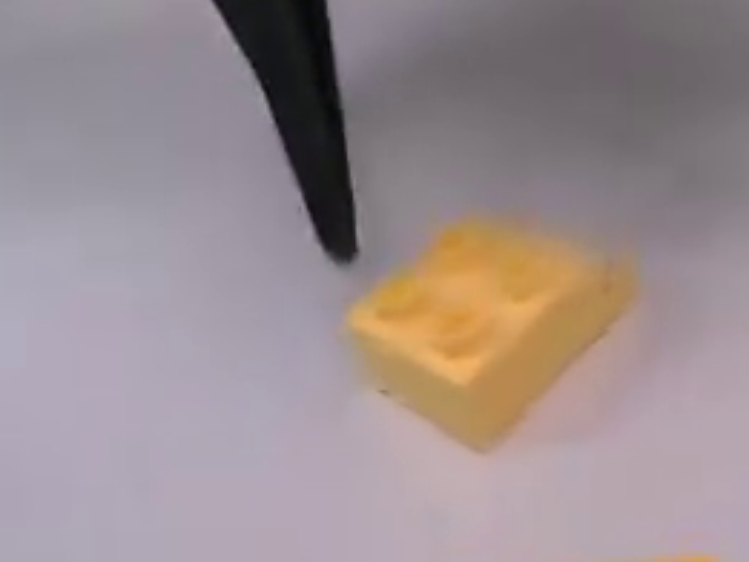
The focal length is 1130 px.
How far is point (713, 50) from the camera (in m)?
0.281
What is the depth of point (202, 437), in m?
0.223
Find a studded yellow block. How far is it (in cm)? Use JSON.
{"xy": [480, 322], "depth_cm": 20.2}
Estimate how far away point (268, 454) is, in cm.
21.7
